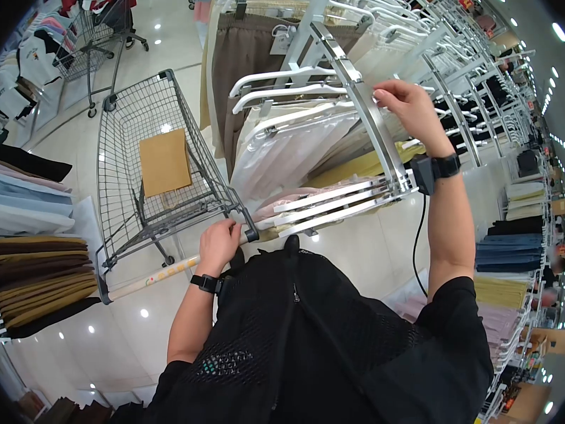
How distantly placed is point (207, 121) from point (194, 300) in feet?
2.971

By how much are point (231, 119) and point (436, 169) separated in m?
0.489

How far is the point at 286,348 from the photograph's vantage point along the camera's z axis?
0.688ft

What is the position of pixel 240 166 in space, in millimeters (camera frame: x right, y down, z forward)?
(-108, -117, 539)

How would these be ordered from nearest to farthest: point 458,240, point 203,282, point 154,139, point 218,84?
point 458,240 < point 203,282 < point 218,84 < point 154,139

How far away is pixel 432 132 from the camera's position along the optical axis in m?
0.267

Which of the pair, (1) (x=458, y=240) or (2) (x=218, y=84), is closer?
(1) (x=458, y=240)

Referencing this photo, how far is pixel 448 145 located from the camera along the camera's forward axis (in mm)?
266

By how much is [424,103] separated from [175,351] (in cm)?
64.6

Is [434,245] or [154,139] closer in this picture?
[434,245]

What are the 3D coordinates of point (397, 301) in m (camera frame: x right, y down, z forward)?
(1.014, 0.780, 1.598)

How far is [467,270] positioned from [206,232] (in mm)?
569

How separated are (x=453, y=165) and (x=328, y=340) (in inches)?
12.68

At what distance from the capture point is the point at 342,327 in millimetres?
231

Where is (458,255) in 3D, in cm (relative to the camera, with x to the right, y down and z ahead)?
(30.7, 7.4, 28.2)

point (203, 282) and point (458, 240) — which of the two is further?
point (203, 282)

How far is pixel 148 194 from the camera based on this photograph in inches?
36.75

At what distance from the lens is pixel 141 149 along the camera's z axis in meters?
0.913

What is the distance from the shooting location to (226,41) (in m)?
0.381

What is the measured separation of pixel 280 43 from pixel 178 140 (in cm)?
73.8

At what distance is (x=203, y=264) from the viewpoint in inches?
17.97

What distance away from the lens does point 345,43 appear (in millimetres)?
431

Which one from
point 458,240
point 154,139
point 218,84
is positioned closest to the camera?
point 458,240
